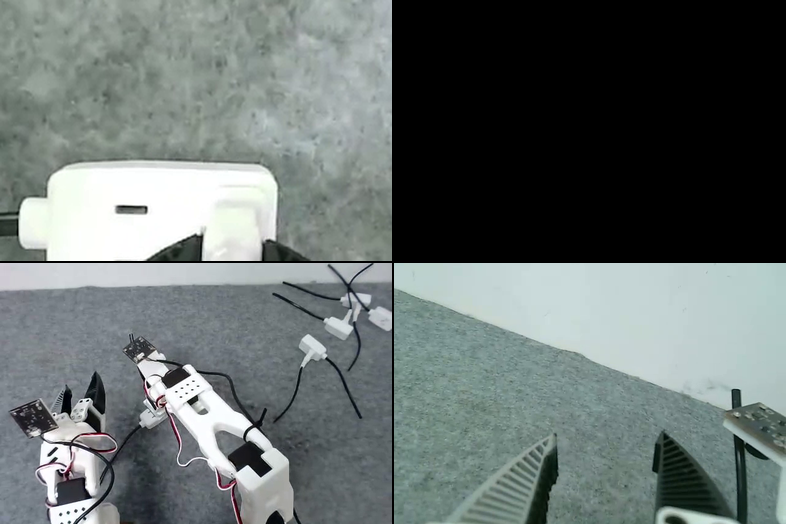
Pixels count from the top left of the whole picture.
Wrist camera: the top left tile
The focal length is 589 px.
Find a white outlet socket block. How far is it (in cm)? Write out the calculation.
Position in the image: (148, 225)
Edges: (29, 248), (267, 169)
Apparent size = sqrt((267 - 29)^2 + (248 - 169)^2) = 251 px
Real size ≈ 5.5 cm
Distance from the camera = focal length * real size / apparent size = 589 * 5.5 / 251 = 12.9 cm
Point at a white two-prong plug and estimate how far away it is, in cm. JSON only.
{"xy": [234, 237], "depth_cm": 11.7}
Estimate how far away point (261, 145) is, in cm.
14.0
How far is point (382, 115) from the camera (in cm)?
13.9
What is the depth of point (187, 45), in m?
0.135
